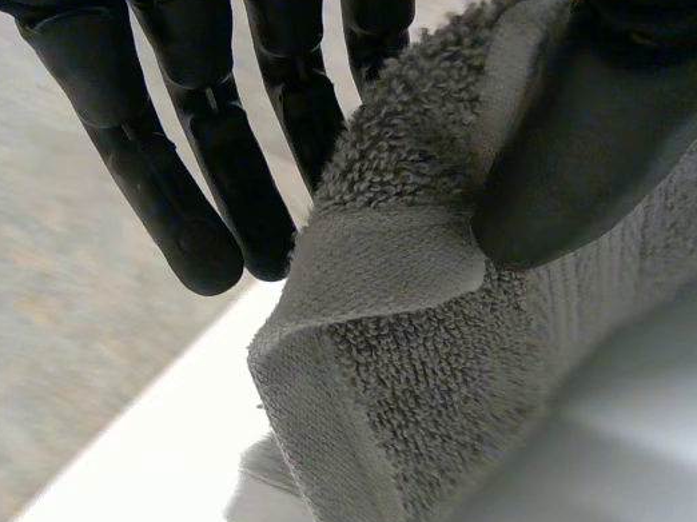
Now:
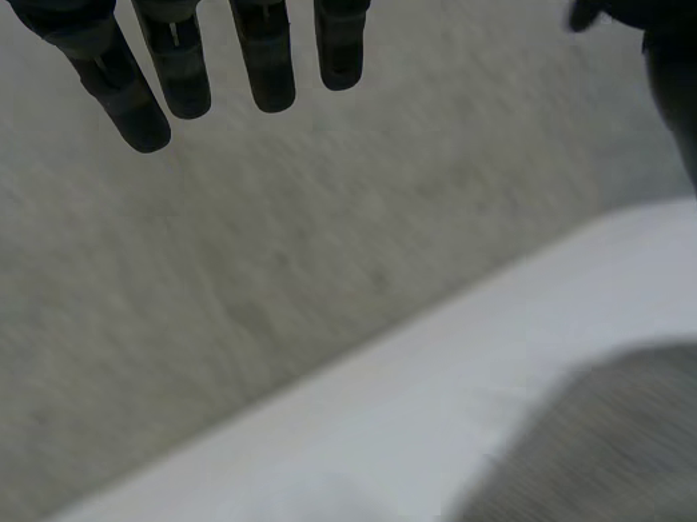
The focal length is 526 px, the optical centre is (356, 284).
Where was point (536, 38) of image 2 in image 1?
out of view
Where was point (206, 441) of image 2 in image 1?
[228, 301]
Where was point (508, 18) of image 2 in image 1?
out of view
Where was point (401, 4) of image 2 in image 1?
out of view
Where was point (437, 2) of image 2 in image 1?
out of view
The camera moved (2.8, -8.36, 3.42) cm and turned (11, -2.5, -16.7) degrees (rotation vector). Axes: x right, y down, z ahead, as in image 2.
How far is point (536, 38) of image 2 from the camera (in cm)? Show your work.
In image 1: out of view, so can't triangulate
Estimated depth: about 79.6 cm
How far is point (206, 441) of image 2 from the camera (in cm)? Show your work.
In image 1: (228, 301)
Lens distortion: small
With the camera's turn undone = (228, 301) rotated by (-11, 2.5, 16.7) degrees = (236, 367)
Parallax in y = 367 - 441 = -74 px
Pixels from centre = 367 - 284 = 83 px
Depth = (focal length * move down - pixels from centre * move ahead) / parallax = (526 * (-8.36) - 83 * 3.42) / (-74) = (-4397.36 - 283.86) / (-74) = -4681.22 / (-74) = 63.3 cm
